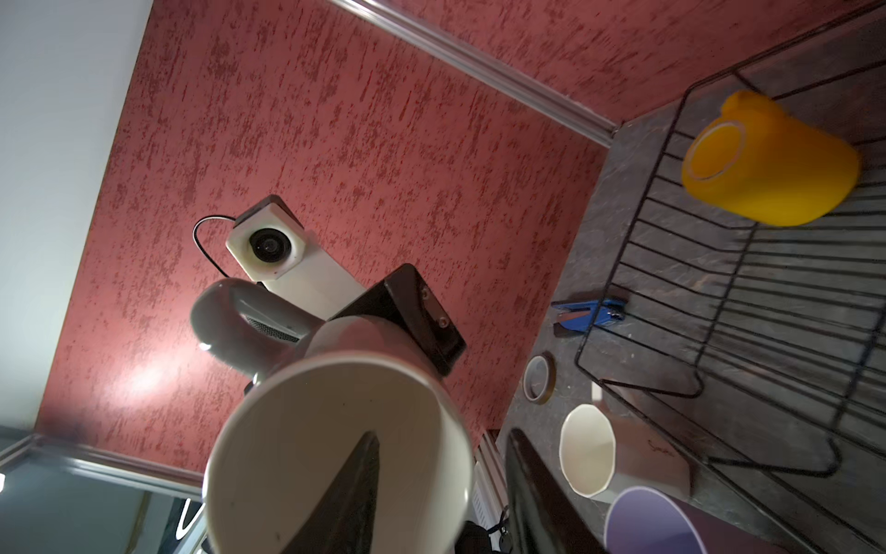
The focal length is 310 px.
Which way, right or left, would I slide the gripper in a photo edit to move it away from the yellow cup?
Answer:
left
Imagine wiping the image blank with a sideways stroke beginning at the left border. Does the yellow cup vanish ahead of the centre point?
Answer:
no
